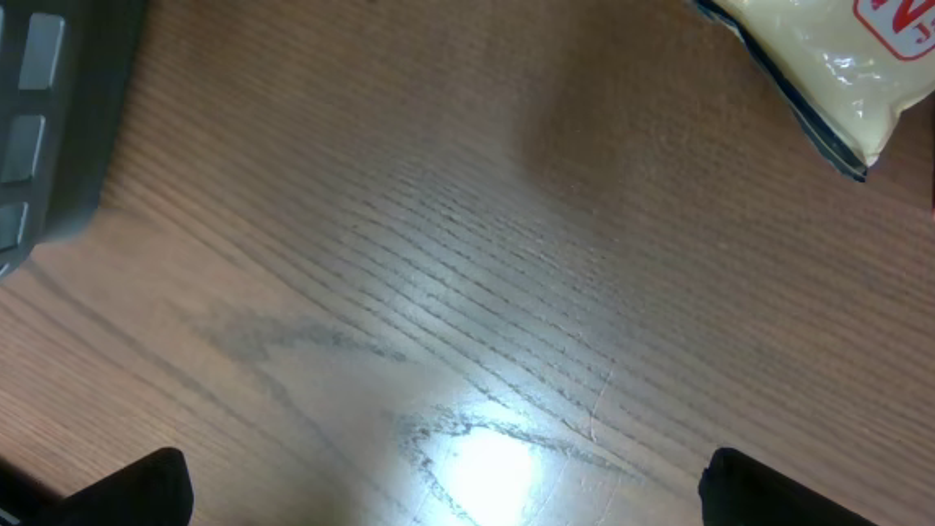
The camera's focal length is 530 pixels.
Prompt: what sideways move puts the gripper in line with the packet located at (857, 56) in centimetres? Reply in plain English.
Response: Close to 10.5 centimeters right.

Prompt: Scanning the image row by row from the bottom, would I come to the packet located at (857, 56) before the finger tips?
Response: No.

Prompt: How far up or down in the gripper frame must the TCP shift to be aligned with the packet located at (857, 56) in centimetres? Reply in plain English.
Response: Looks like 6.8 centimeters up.

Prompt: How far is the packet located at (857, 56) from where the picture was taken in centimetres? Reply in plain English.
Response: About 13.1 centimeters.

